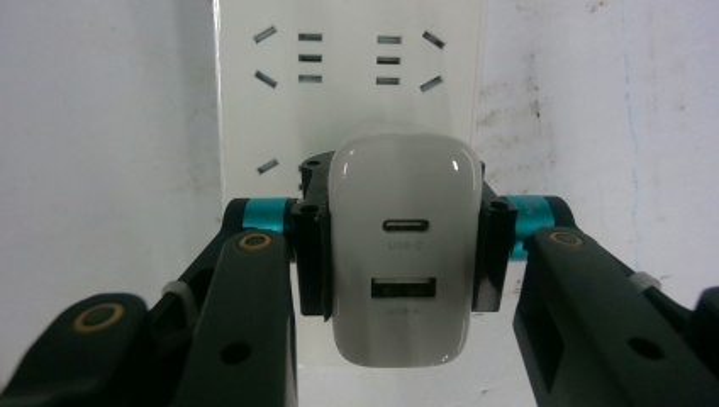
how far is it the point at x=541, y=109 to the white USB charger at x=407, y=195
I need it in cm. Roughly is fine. 10cm
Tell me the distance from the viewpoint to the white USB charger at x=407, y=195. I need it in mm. 83mm
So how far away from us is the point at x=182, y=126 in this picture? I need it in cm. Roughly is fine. 15cm
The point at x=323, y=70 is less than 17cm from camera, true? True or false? True
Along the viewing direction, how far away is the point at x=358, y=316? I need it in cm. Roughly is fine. 9cm
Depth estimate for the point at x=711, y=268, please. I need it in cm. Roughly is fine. 17cm
